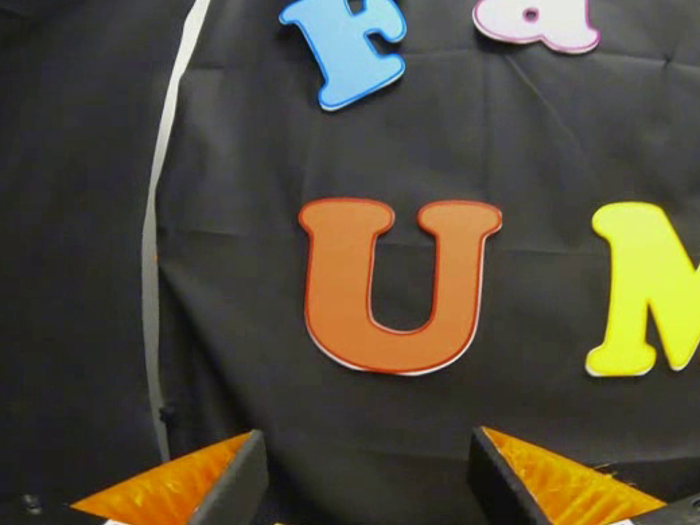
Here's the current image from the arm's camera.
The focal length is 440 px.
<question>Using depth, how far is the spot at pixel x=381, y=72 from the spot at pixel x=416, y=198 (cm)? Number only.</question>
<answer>26.4</answer>
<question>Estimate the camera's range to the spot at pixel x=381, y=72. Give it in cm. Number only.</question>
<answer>65.9</answer>
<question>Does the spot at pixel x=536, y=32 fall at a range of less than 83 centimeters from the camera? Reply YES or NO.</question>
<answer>YES</answer>
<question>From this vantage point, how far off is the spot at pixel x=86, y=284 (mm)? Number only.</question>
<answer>620</answer>
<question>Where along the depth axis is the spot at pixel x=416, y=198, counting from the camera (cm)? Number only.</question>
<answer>62.2</answer>
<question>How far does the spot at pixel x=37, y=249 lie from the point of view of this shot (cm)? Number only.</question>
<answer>54.5</answer>
